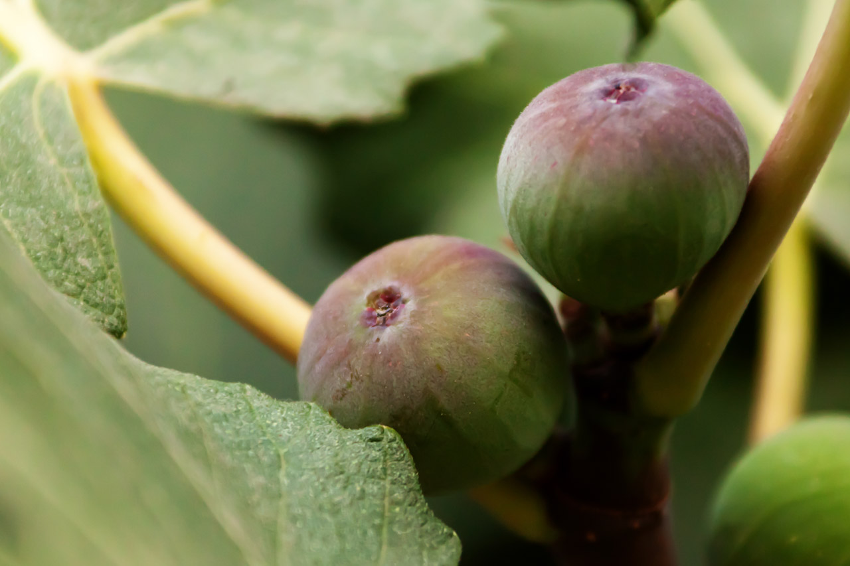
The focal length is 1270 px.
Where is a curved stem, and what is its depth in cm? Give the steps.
Position in the image: (184, 229)
Endpoints: (67, 81), (297, 353)
Apparent size = sqrt((297 - 67)^2 + (353 - 81)^2) = 356 px
Physical size: about 6.5 cm
Depth = focal length * physical size / apparent size = 1270 * 6.5 / 356 = 23.2 cm
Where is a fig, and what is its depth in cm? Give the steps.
Position in the image: (440, 357)
Endpoints: (323, 294), (555, 419)
Apparent size = sqrt((555 - 323)^2 + (419 - 294)^2) = 264 px
Physical size: about 3.8 cm
Depth = focal length * physical size / apparent size = 1270 * 3.8 / 264 = 18.3 cm
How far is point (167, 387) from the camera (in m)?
0.177
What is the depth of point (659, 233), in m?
0.170
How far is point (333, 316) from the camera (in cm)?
19.0
